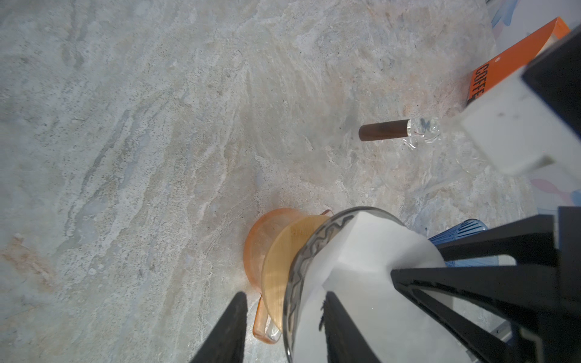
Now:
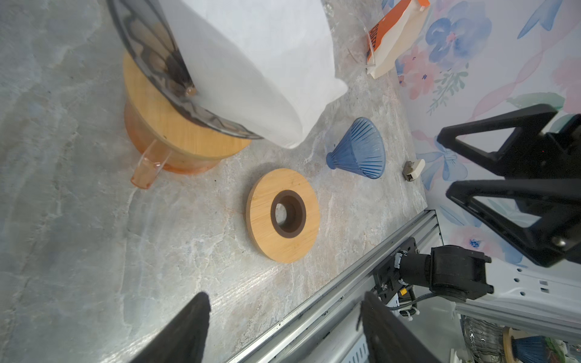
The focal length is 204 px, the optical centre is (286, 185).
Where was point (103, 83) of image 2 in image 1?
[228, 225]
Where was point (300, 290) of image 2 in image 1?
out of view
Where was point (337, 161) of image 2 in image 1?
hidden
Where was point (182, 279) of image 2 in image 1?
out of view
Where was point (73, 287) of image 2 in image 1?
out of view
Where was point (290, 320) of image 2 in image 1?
out of view
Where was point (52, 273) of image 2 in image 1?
out of view
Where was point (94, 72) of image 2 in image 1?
[222, 217]
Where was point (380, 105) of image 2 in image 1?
[487, 161]
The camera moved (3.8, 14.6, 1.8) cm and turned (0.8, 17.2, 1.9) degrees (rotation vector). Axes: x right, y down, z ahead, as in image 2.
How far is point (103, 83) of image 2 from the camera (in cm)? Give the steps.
Same point in image 1: (228, 225)
Lens distortion: small, but non-square pixels can throw off triangulation
Depth by eye ≈ 19.8 cm
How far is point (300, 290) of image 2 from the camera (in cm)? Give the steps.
Same point in image 1: out of view, so can't triangulate
Depth by eye ≈ 30.4 cm
